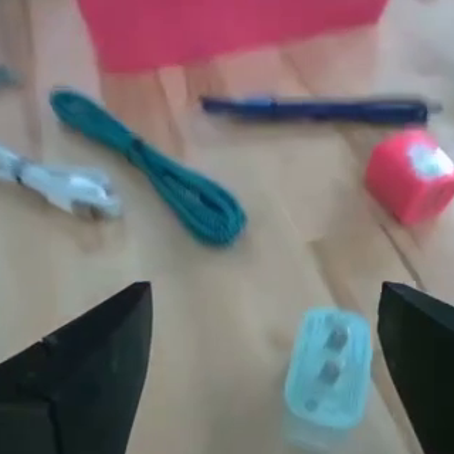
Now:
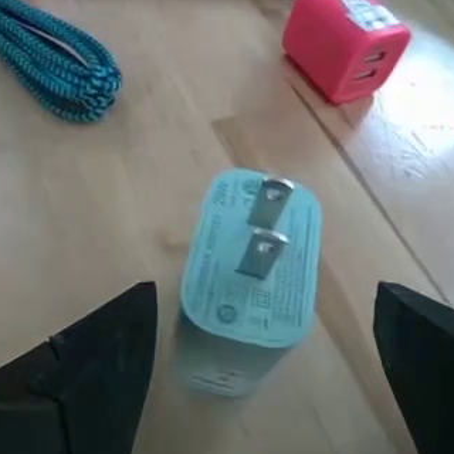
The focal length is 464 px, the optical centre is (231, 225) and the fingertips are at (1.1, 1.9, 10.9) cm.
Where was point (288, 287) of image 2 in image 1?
[349, 390]
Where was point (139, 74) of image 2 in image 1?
[258, 208]
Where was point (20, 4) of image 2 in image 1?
[179, 169]
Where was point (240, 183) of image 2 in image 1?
[321, 320]
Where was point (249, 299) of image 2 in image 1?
[324, 396]
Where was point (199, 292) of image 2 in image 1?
[295, 391]
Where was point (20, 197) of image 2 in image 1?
[182, 305]
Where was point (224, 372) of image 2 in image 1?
[310, 440]
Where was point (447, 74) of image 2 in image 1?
out of view
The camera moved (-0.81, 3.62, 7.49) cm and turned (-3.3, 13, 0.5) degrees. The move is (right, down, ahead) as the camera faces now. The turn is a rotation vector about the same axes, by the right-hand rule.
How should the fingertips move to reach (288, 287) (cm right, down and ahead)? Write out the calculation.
In image 1: (349, 390)
Lens distortion: small
Without the rotation = (349, 390) rotated by (3.3, -13, -0.5) degrees = (241, 355)
Parallax in y = 355 - 287 = 68 px
Pixels from centre = 355 - 225 = 130 px
Depth = (focal length × move down - pixels from centre × move ahead) / parallax = (464 × 3.62 - 130 × 7.49) / 68 = (1679.68 - 973.7) / 68 = 705.98 / 68 = 10.4 cm
Right of the camera = (x - centre x) × depth / focal length = (288 - 231) × 10.4 / 464 = 1.3 cm
Down from the camera = (y - centre y) × depth / focal length = (287 - 225) × 10.4 / 464 = 1.4 cm
Offset = (right, down, depth) - fingertips = (1.3, 1.4, 10.4) - (1.1, 1.9, 10.9) = (0.2, -0.5, -0.5) cm
Is that point where the fingertips would close? yes
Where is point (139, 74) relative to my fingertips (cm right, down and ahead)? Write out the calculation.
In image 1: (258, 208)
Lens distortion: small
Without the rotation = (258, 208) rotated by (3.3, -13, -0.5) degrees = (152, 181)
Parallax in y = 181 - 74 = 107 px
Pixels from centre = 181 - 225 = -44 px
Depth = (focal length × move down - pixels from centre × move ahead) / parallax = (464 × 3.62 - (-44) × 7.49) / 107 = (1679.68 - (-329.56)) / 107 = 2009.24 / 107 = 18.8 cm
Right of the camera = (x - centre x) × depth / focal length = (139 - 231) × 18.8 / 464 = -3.7 cm
Down from the camera = (y - centre y) × depth / focal length = (74 - 225) × 18.8 / 464 = -6.1 cm
Offset = (right, down, depth) - fingertips = (-3.7, -6.1, 18.8) - (1.1, 1.9, 10.9) = (-4.8, -8.0, 7.9) cm
Is that point where the fingertips would close? no
